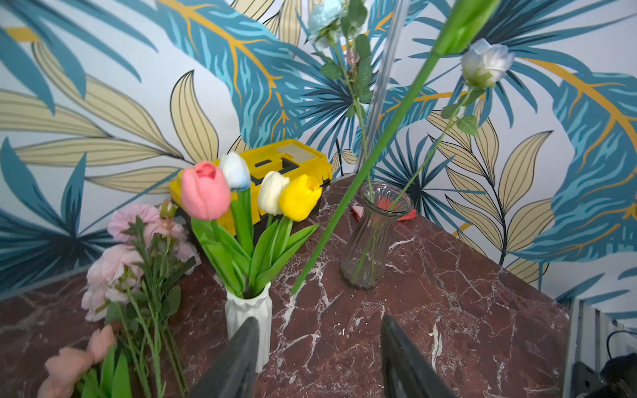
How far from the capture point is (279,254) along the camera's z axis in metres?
0.25

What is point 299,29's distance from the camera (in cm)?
55.6

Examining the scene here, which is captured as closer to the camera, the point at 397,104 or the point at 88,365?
the point at 88,365

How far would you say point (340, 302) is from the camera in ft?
1.56

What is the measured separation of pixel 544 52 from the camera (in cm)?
51.4

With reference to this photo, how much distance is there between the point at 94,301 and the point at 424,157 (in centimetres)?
90.8

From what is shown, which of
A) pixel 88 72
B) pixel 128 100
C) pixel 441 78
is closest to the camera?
pixel 88 72

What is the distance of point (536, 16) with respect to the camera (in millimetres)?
508

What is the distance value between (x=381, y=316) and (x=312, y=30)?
20.92 inches

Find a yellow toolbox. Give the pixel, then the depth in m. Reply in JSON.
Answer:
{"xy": [286, 158], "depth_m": 0.570}

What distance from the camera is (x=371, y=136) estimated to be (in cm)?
92.2

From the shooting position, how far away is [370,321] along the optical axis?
1.487ft

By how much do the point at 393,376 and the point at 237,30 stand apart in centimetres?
58.4

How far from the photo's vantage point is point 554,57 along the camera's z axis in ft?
1.66

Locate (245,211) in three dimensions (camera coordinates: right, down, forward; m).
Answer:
(-0.084, 0.014, 0.256)

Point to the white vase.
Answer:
(247, 310)

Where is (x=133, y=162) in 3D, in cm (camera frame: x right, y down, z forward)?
(-37.6, -6.7, 45.2)

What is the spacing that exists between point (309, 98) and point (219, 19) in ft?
0.96

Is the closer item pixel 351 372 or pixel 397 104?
pixel 351 372
